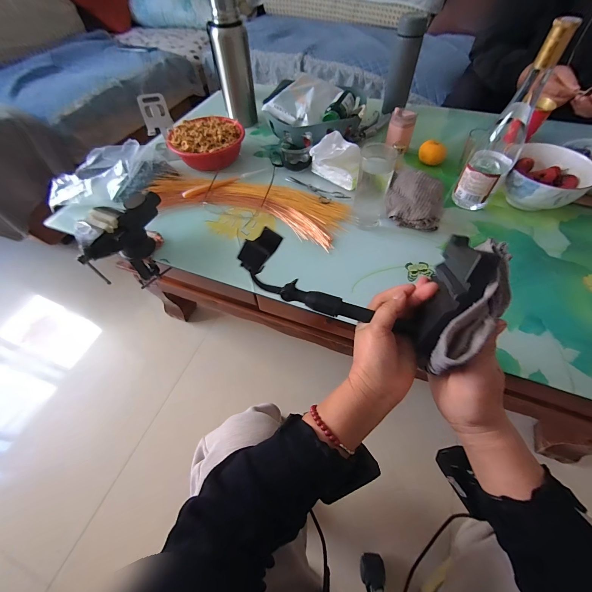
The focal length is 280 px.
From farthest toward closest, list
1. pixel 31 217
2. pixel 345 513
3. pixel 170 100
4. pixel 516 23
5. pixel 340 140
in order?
pixel 170 100, pixel 31 217, pixel 516 23, pixel 345 513, pixel 340 140

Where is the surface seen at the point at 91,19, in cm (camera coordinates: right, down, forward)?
(-104.0, -140.3, 140.5)

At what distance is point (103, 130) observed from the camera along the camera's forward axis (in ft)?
3.52

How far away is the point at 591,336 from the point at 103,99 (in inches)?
61.06

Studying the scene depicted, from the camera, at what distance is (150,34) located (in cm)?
141.3

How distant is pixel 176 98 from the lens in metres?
1.28

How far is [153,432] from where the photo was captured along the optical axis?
2.442 feet

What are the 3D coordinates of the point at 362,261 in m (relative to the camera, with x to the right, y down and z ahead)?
(0.120, -0.063, 0.501)

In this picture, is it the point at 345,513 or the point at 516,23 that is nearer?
the point at 345,513

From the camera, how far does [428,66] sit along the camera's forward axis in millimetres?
1108

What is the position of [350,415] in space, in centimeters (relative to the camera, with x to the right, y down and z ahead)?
(5.5, 12.0, 27.8)

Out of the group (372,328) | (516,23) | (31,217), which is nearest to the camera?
(372,328)

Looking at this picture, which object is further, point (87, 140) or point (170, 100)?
point (170, 100)

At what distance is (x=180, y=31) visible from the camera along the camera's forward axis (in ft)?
4.74

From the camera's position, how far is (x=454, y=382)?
10.53 inches

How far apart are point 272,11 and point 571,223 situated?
6.273 ft

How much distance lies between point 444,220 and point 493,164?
13.2cm

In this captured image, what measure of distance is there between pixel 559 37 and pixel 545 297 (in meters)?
0.35

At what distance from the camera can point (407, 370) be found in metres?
0.30

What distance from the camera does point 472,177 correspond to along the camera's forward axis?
513 mm

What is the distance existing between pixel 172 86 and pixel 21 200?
801 mm

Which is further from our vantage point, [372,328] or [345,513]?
[345,513]

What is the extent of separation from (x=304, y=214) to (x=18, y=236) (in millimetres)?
1022
